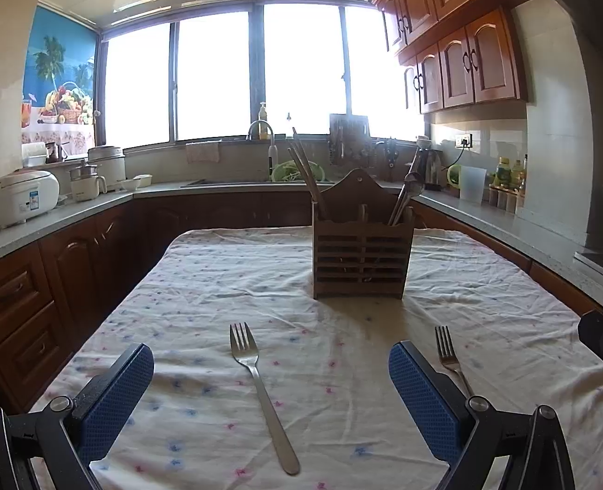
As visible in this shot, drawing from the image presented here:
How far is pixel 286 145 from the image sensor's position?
1848 mm

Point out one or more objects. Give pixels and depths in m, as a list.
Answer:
- tabletop [491,291]: 0.437 m
- slatted wooden utensil holder [360,256]: 0.402 m
- wrinkled white cloth [208,282]: 0.458 m

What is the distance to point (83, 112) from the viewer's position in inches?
62.04

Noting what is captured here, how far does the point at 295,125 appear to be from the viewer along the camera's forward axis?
1.968 meters

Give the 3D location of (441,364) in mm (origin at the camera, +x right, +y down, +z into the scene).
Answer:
(159, 129, 272)

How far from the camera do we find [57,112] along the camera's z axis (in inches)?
50.22

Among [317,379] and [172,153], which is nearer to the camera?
[317,379]

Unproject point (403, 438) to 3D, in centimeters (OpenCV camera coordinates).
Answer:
(9.0, 15.5, 18.6)

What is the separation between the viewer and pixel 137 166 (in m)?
1.826

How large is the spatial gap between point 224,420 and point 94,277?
115.0cm

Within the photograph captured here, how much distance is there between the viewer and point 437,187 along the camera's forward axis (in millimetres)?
1447

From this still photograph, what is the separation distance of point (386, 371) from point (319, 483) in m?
0.144

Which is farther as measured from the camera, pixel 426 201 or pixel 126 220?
pixel 126 220

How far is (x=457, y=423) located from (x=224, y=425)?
0.201 meters

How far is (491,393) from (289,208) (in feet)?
4.166

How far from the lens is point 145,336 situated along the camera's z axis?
301mm

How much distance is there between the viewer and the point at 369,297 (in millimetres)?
422
